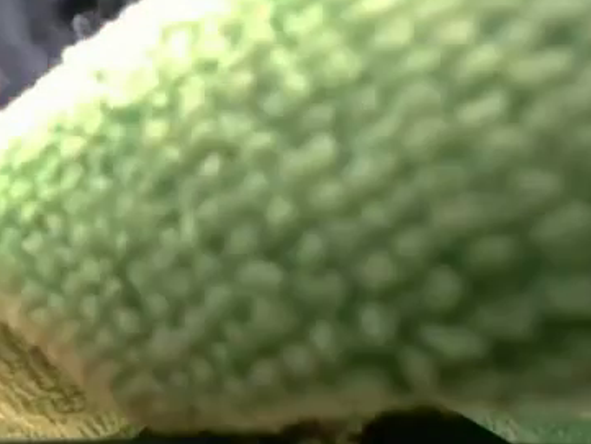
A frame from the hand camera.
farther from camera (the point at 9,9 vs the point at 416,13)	the point at 9,9
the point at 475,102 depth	46 mm
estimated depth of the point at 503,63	46 mm
